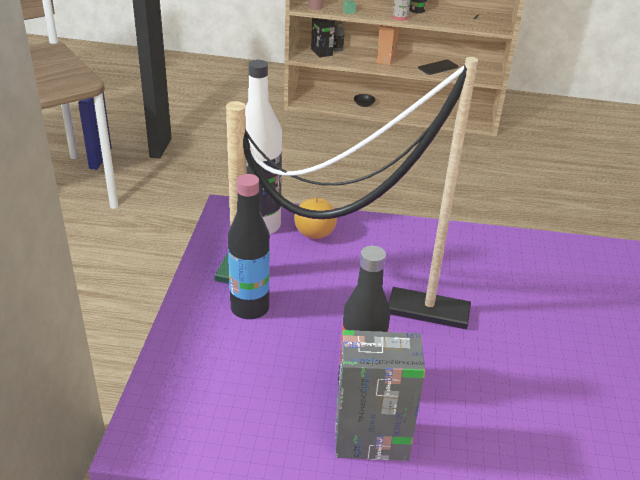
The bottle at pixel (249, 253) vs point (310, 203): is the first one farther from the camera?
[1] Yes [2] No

[2]

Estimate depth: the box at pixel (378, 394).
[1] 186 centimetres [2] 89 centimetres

[2]

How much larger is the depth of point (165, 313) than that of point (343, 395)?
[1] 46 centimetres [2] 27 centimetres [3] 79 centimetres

[2]

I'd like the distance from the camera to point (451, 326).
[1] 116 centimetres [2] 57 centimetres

[1]

